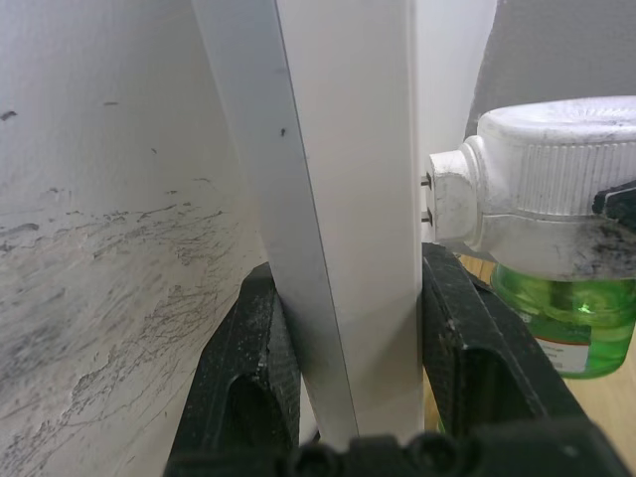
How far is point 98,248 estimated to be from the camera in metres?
0.092

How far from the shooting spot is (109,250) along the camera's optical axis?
0.310ft

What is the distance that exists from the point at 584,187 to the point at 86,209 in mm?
110

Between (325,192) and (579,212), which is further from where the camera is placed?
(579,212)

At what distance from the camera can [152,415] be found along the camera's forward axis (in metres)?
0.125

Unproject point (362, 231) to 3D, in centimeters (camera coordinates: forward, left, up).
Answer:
(6.6, -0.7, 0.1)

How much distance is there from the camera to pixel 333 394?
87mm

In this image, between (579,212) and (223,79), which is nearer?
(223,79)

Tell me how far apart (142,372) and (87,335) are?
0.026m

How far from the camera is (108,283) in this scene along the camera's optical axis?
0.319 feet

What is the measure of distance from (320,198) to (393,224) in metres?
0.013

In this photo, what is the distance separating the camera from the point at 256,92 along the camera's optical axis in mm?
59

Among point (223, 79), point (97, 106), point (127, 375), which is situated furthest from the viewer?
point (127, 375)

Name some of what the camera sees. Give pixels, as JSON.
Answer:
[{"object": "green liquid bottle", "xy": [561, 318]}]

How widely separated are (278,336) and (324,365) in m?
0.015

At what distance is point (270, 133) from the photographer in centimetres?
6.1

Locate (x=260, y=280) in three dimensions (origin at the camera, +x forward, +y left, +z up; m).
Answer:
(0.082, 0.013, -0.009)

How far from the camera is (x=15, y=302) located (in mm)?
79
